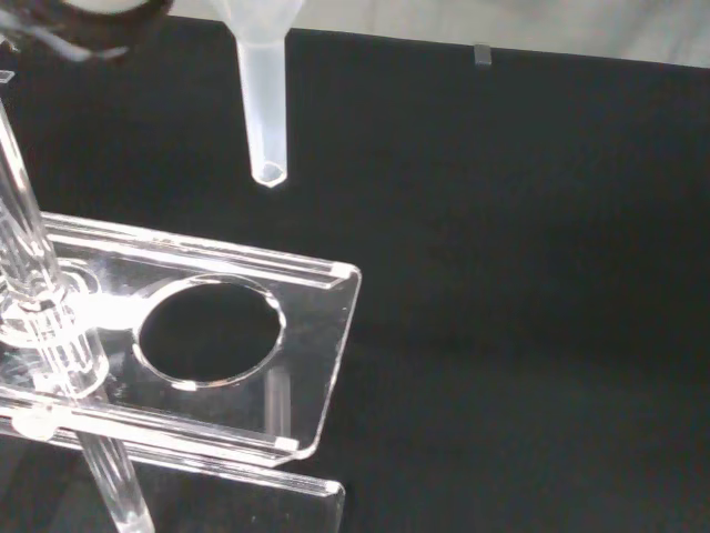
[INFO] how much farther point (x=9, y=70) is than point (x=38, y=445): 27.8 cm
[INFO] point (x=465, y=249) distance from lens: 52.1 cm
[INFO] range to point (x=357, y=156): 59.8 cm
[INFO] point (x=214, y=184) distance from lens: 55.9 cm
